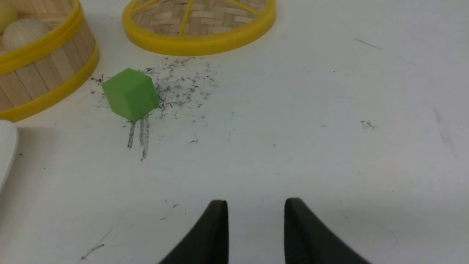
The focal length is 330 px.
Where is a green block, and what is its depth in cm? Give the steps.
Pixel: (130, 93)
Edge pixels: (119, 72), (144, 116)
Size in the image = √((144 - 119)² + (116 - 72)²) = 51 px
Actual size ≈ 4.8 cm
Distance from the camera = focal length × actual size / size in the image = 330 × 4.8 / 51 = 31.1 cm
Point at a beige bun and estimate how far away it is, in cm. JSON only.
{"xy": [23, 33], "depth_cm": 35.5}
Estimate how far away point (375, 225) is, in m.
0.229
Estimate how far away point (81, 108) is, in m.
0.346
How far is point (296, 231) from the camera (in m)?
0.093
